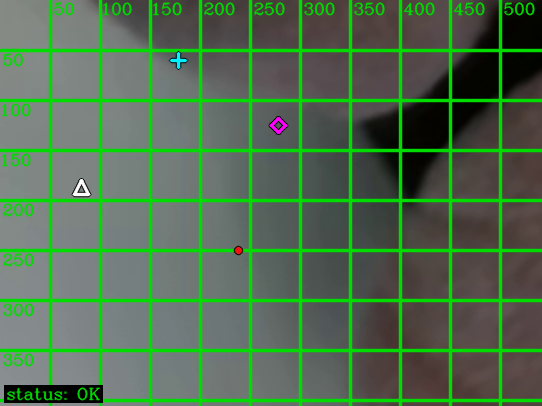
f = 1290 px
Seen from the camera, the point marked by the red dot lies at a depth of 24.2 centimeters.
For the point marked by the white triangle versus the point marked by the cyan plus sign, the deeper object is the point marked by the white triangle.
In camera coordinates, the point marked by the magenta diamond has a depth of 23.8 centimeters.
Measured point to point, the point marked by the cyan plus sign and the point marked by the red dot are 6.9 centimeters apart.
